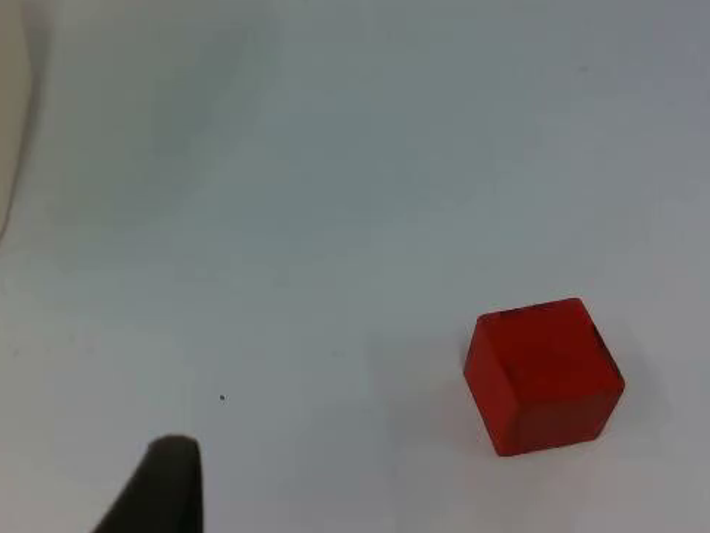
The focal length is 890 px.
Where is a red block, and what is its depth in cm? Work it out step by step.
Location: (542, 376)
Edge pixels: (470, 390), (615, 363)
Size in pixels = √((615 − 470)² + (390 − 363)²) = 147 px
Real size ≈ 6.7 cm
Distance = focal length × real size / size in pixels = 890 × 6.7 / 147 = 40.6 cm
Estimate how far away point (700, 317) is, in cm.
45.1
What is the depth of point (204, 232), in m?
0.50
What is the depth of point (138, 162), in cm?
54.4
